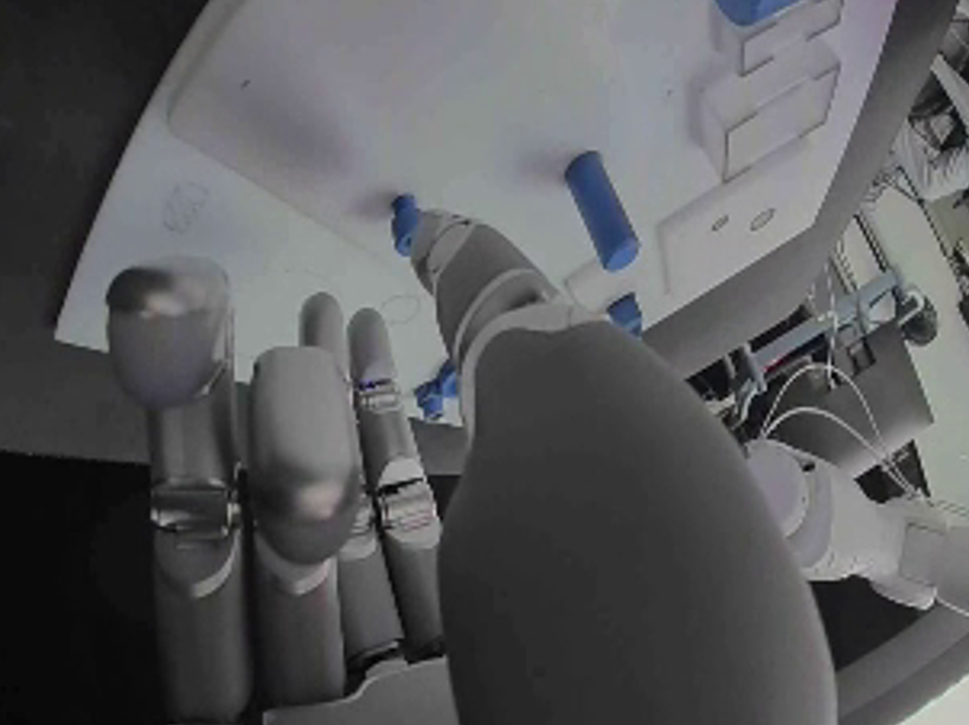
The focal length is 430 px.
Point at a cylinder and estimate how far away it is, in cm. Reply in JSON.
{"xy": [614, 242], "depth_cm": 14.8}
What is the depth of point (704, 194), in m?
0.23
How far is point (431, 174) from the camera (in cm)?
14.0
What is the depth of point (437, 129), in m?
0.12
